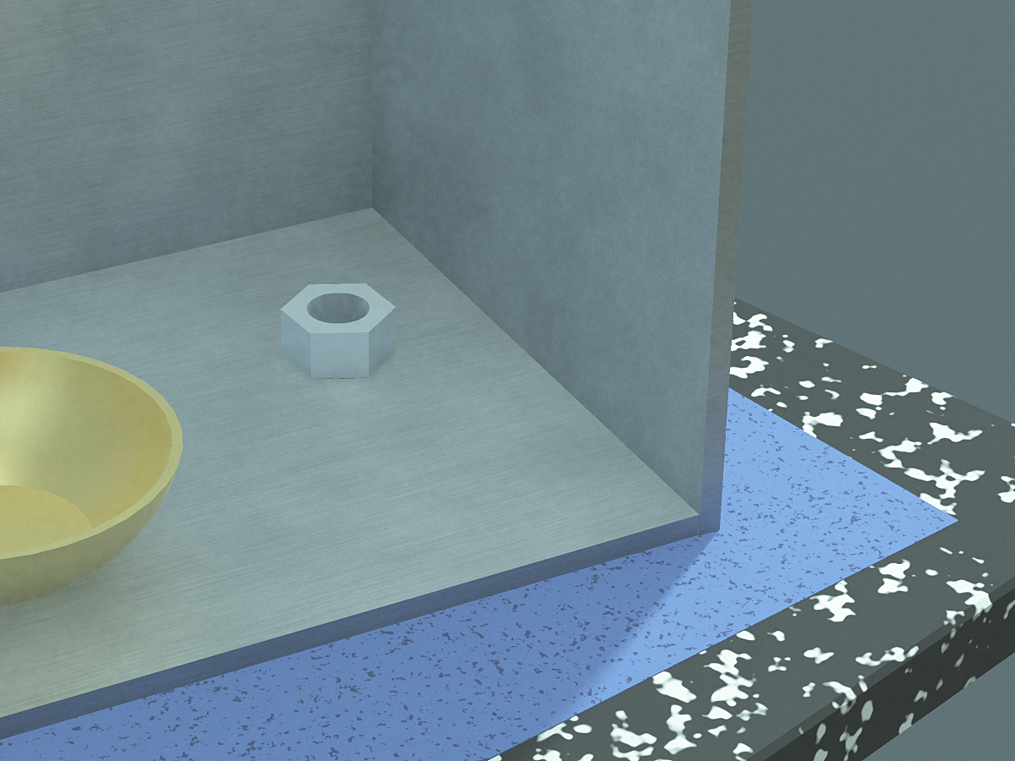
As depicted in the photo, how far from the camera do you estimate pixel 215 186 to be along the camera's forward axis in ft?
3.436

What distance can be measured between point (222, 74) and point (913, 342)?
191.8 cm

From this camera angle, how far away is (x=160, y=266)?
104.3 centimetres

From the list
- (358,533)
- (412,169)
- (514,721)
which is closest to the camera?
(514,721)

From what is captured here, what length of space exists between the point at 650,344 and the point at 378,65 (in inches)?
7.25

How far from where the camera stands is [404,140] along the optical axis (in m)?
1.045

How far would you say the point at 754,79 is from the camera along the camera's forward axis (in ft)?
11.075

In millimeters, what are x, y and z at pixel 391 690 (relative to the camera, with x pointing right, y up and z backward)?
(-32, -86, -851)

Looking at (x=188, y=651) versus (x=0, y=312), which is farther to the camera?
(x=0, y=312)

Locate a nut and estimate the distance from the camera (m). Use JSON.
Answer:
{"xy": [338, 331], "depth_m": 0.973}

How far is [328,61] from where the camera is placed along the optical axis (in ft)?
3.432

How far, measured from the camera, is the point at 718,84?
0.847 m

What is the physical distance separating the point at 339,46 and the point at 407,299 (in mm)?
92

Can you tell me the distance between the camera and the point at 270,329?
1008mm

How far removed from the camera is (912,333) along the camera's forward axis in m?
2.898

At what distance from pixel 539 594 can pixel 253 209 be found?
8.97 inches

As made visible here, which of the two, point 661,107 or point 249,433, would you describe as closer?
point 661,107

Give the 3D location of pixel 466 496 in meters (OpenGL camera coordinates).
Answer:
(-0.012, -0.035, -0.923)
